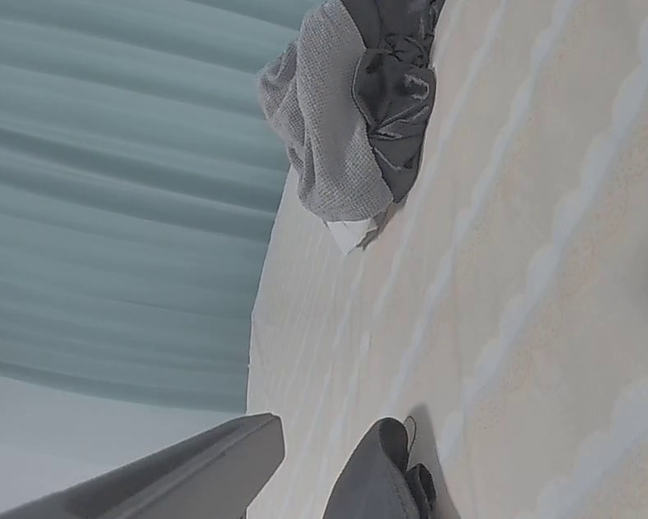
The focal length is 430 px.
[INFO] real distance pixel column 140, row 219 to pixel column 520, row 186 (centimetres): 196.0
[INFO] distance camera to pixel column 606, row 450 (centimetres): 12.5
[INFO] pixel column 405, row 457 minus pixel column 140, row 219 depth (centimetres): -166.0
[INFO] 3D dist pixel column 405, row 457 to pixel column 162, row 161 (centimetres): 172.7
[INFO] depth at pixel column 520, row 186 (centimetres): 19.6
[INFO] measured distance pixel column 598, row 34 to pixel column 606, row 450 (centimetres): 17.6
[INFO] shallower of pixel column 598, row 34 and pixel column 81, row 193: pixel column 598, row 34
